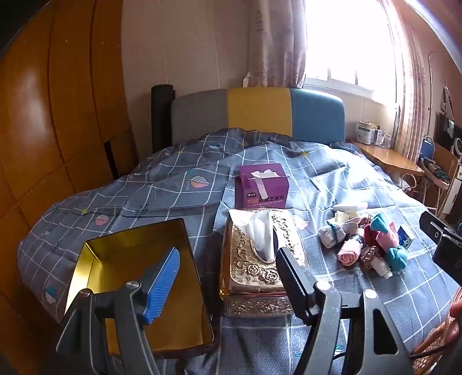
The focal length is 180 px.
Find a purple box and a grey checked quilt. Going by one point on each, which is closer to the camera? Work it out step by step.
Purple box: at (247, 197), depth ≈ 34.7 cm
Grey checked quilt: at (186, 180), depth ≈ 60.8 cm
Compare the depths: 34.7 < 60.8
Closer to the camera: purple box
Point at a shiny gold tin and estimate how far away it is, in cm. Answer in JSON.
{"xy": [109, 261], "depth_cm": 34.7}
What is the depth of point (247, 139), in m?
0.974
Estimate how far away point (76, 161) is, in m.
0.764
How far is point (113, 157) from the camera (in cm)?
108.0
